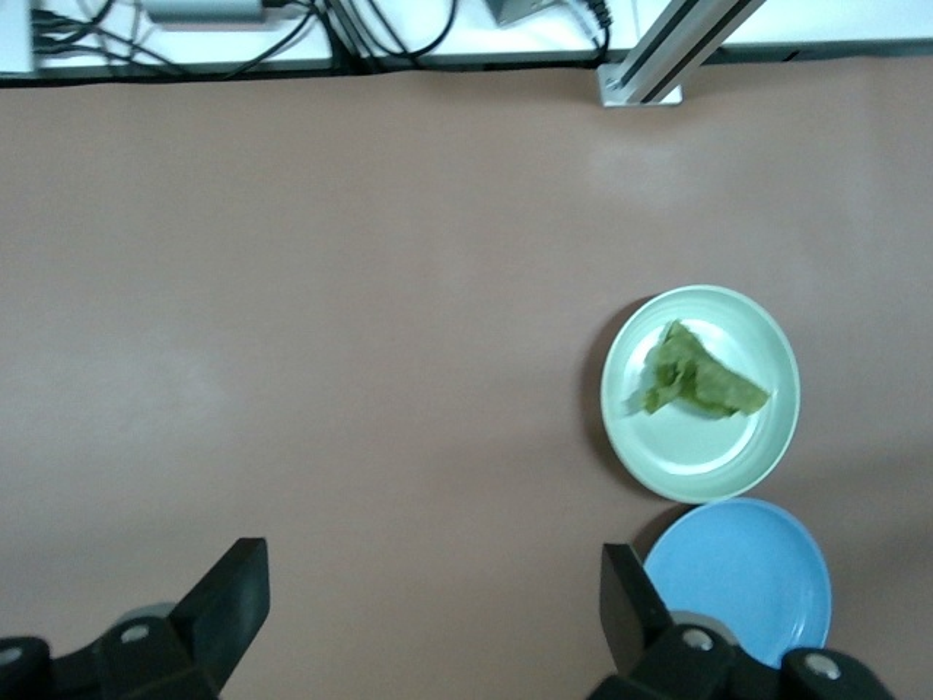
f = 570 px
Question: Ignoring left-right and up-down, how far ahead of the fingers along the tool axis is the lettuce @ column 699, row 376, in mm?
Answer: 340 mm

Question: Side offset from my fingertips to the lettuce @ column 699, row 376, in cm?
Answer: right 21.2 cm

